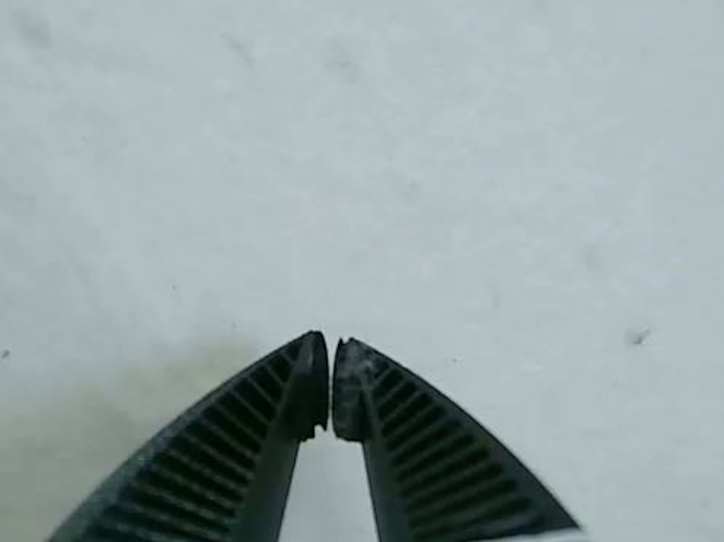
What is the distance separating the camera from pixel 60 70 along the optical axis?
145 mm

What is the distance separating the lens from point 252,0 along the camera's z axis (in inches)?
6.14

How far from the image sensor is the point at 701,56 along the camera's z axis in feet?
0.609

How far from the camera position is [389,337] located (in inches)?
6.23

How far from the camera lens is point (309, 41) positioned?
0.520 feet

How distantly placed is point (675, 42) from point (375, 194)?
0.097m

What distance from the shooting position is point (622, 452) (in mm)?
170

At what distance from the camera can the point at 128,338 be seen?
143 mm

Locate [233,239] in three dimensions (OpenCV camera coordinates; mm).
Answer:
(-29, -7, 150)

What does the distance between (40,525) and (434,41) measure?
142 millimetres

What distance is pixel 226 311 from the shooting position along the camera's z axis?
0.486ft

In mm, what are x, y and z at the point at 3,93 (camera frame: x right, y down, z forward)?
(-77, -38, 142)

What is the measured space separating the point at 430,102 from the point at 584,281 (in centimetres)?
6.0

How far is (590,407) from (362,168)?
84mm

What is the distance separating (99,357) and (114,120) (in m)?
0.052

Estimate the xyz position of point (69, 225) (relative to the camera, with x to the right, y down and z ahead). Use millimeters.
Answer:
(-63, -10, 143)

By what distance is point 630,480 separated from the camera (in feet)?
0.558
